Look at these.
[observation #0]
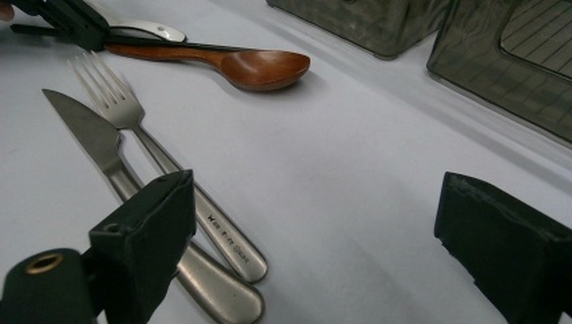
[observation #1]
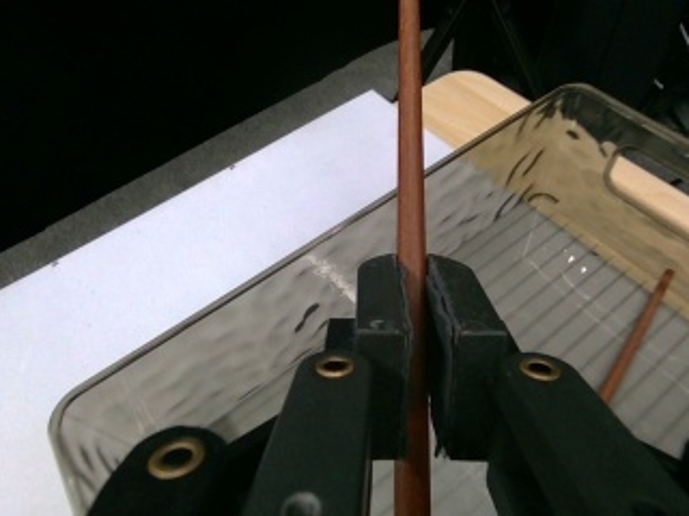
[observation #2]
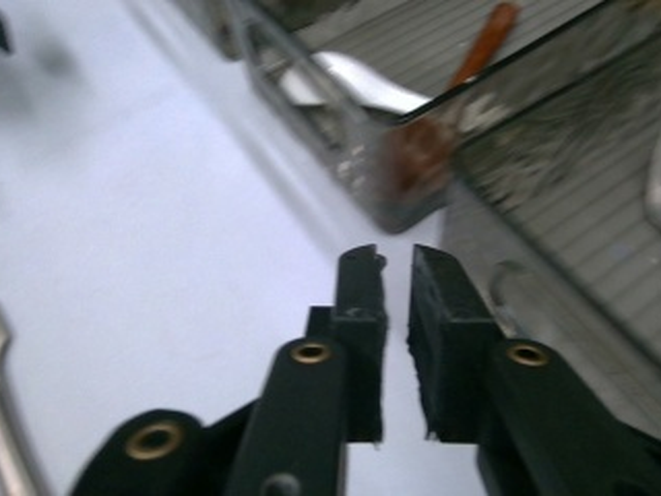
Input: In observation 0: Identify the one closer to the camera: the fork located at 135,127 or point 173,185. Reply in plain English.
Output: The fork located at 135,127 and point 173,185 differ in depth, and the closer of them is point 173,185.
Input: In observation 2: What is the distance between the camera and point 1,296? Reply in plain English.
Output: Looking through the camera, point 1,296 is about 23.1 cm away.
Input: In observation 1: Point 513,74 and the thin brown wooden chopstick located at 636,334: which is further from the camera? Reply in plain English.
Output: For point 513,74 versus the thin brown wooden chopstick located at 636,334, the deeper object is point 513,74.
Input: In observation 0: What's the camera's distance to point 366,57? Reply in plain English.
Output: The image puts point 366,57 at a depth of 21.5 cm.
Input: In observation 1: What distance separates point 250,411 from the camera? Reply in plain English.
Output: Point 250,411 is at a depth of 22.6 cm.
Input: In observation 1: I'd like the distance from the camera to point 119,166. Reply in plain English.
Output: Point 119,166 lies at roughly 118.3 cm from the camera.
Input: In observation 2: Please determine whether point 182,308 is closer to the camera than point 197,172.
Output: Yes.
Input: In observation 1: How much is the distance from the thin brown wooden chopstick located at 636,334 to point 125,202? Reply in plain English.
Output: The 3D distance between the thin brown wooden chopstick located at 636,334 and point 125,202 comes to 123.7 cm.
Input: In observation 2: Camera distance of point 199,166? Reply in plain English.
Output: Point 199,166 sits 25.8 cm from the camera.
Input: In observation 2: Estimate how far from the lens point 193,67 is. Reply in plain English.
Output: Measured from the camera, point 193,67 is 30.5 cm away.
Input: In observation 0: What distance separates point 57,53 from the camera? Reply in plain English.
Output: From where the picture was taken, point 57,53 is about 25.6 cm away.
